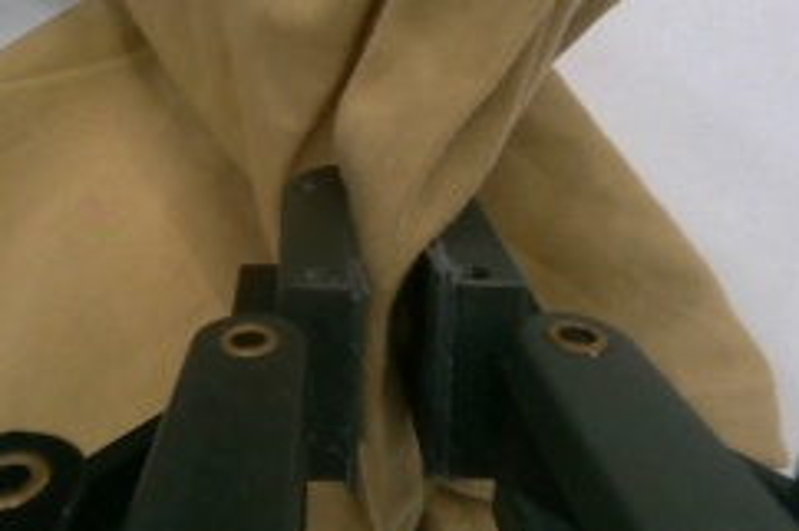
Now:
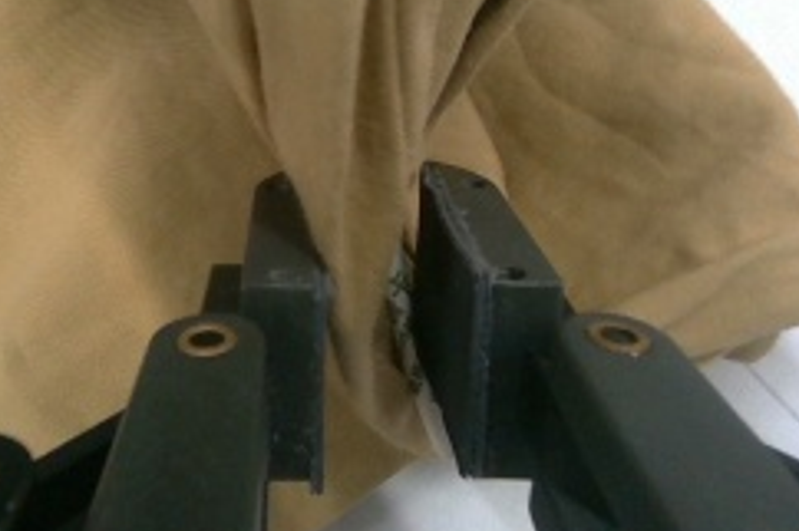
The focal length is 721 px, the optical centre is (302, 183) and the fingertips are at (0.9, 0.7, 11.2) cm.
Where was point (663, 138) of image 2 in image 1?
[600, 283]
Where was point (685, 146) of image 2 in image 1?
[621, 293]
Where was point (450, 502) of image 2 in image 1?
out of view
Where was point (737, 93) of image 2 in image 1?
[666, 249]
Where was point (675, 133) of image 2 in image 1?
[611, 279]
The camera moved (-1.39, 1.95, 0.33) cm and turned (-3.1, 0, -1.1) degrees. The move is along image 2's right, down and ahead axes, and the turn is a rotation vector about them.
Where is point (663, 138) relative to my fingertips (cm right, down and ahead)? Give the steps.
Same point in image 1: (600, 283)
Lens distortion: small
Corrected for the turn = (600, 283) rotated by (3.1, 0, 1.1) degrees = (597, 249)
Shift in y = 249 - 138 = 111 px
Pixels from centre = 249 - 183 = 66 px
Depth = (focal length * move down - pixels from centre * move ahead) / shift = (721 * 1.95 - 66 * 0.33) / 111 = (1405.95 - 21.78) / 111 = 1384.17 / 111 = 12.5 cm
Right of the camera = (x - centre x) * depth / focal length = (663 - 302) * 12.5 / 721 = 6.3 cm
Down from the camera = (y - centre y) * depth / focal length = (138 - 183) * 12.5 / 721 = -0.8 cm
From the fingertips = (right, down, depth) - fingertips = (6.3, -0.8, 12.5) - (0.9, 0.7, 11.2) = (5.4, -1.5, 1.3) cm
Is that point where the fingertips would close? no
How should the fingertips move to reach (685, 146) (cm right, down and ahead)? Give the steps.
Same point in image 1: (621, 293)
Lens distortion: small
Corrected for the turn = (621, 293) rotated by (3.1, 0, 1.1) degrees = (617, 259)
Shift in y = 259 - 146 = 113 px
Pixels from centre = 259 - 183 = 76 px
Depth = (focal length * move down - pixels from centre * move ahead) / shift = (721 * 1.95 - 76 * 0.33) / 113 = (1405.95 - 25.08) / 113 = 1380.87 / 113 = 12.2 cm
Right of the camera = (x - centre x) * depth / focal length = (685 - 302) * 12.2 / 721 = 6.5 cm
Down from the camera = (y - centre y) * depth / focal length = (146 - 183) * 12.2 / 721 = -0.6 cm
From the fingertips = (right, down, depth) - fingertips = (6.5, -0.6, 12.2) - (0.9, 0.7, 11.2) = (5.6, -1.3, 1.0) cm
Is that point where the fingertips would close? no
